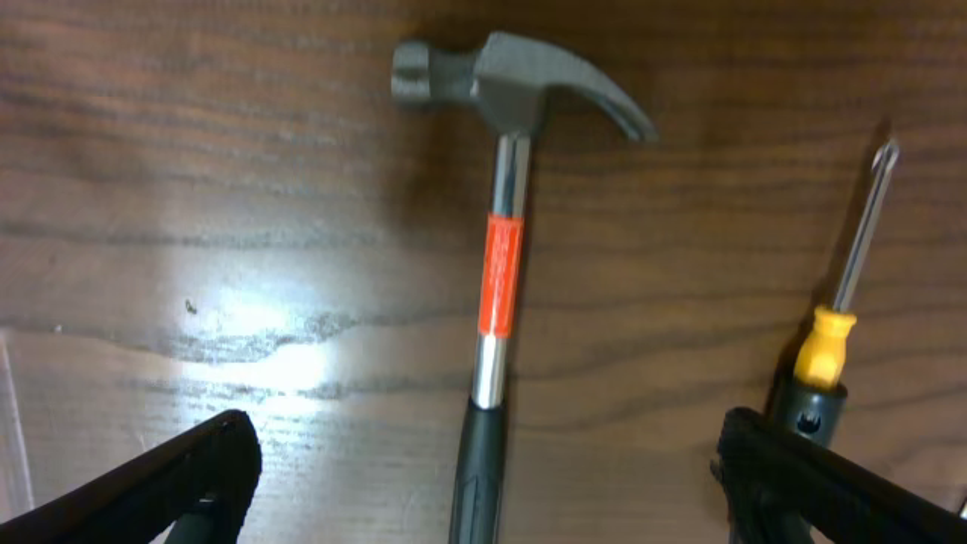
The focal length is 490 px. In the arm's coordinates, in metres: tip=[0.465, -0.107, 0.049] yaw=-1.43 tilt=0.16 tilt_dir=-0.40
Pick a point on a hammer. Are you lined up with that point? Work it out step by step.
Hammer: pixel (499, 77)
Where the gripper would land: (463, 326)
Error right in the picture ~ 0.008 m
Error up in the picture ~ 0.071 m
Picture right, in the arm's axes = (cos(yaw), sin(yaw)) = (cos(-1.43), sin(-1.43)) = (0.140, -0.990)
Picture up, in the arm's axes = (-sin(yaw), cos(yaw)) = (0.990, 0.140)
Move = error right * picture right + error up * picture up = 0.008 * (0.140, -0.990) + 0.071 * (0.990, 0.140) = (0.071, 0.002) m
Goal = tip + move = (0.465, -0.107) + (0.071, 0.002) = (0.536, -0.105) m
Distance to move = sqrt(0.071**2 + 0.002**2) = 0.071 m
Lined up (within 0.02 m)? 0.071 >= 0.02, so no
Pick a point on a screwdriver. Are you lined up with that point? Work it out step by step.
Screwdriver: pixel (821, 360)
Where the gripper would land: (463, 326)
Error right in the picture ~ 0.108 m
Error up in the picture ~ -0.008 m
Picture right, in the arm's axes = (cos(yaw), sin(yaw)) = (cos(-1.43), sin(-1.43)) = (0.140, -0.990)
Picture up, in the arm's axes = (-sin(yaw), cos(yaw)) = (0.990, 0.140)
Move = error right * picture right + error up * picture up = 0.108 * (0.140, -0.990) + (-0.008) * (0.990, 0.140) = (0.007, -0.108) m
Goal = tip + move = (0.465, -0.107) + (0.007, -0.108) = (0.472, -0.215) m
Distance to move = sqrt(0.007**2 + (-0.108)**2) = 0.108 m
Lined up (within 0.02 m)? 0.108 >= 0.02, so no
